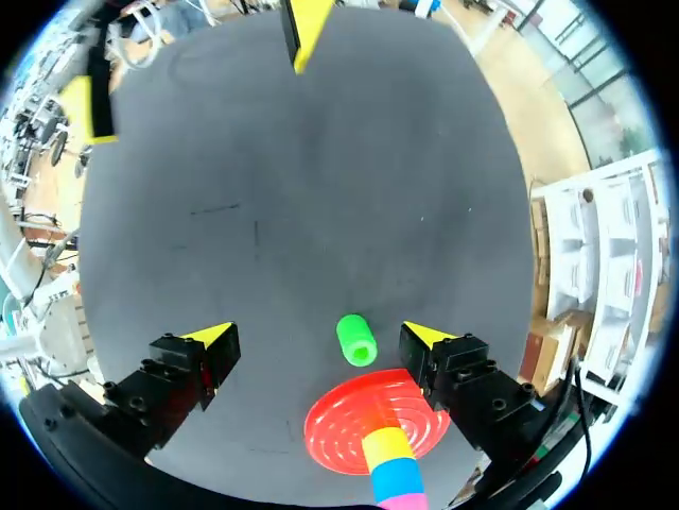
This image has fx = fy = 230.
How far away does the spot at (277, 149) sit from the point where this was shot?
19.1cm

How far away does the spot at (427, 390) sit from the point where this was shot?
7.4cm

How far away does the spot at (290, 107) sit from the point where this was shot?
19.2cm

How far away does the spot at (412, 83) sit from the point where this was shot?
19.0cm

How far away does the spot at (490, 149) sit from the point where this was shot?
18.8cm

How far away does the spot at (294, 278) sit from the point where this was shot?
19.0cm

